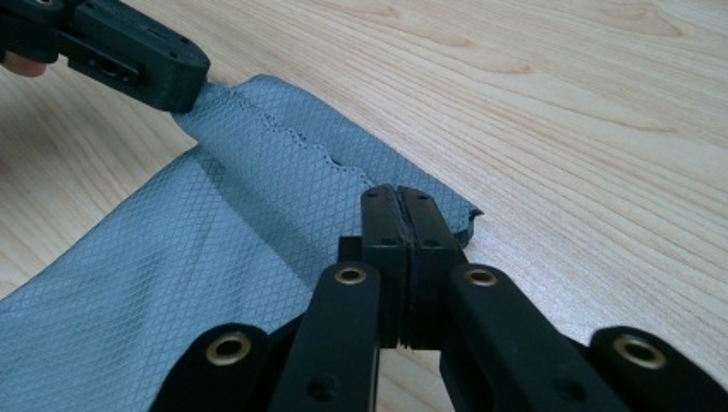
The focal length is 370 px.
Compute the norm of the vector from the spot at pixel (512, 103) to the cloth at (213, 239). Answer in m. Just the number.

0.140

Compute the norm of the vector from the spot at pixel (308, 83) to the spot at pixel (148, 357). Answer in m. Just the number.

0.138

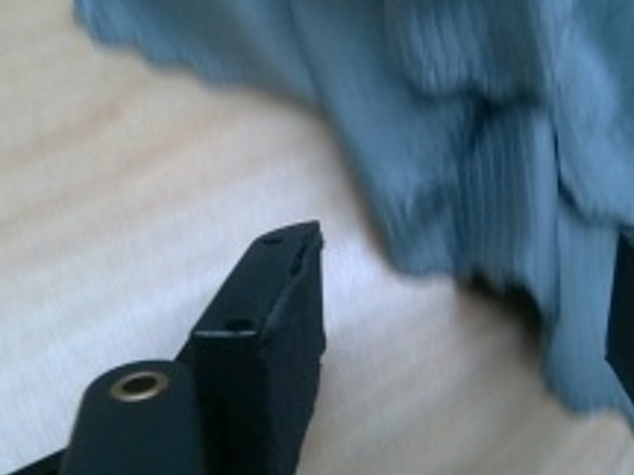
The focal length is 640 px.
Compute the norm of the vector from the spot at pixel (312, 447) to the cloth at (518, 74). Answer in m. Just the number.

0.076

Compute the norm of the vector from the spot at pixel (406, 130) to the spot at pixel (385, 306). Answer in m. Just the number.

0.036

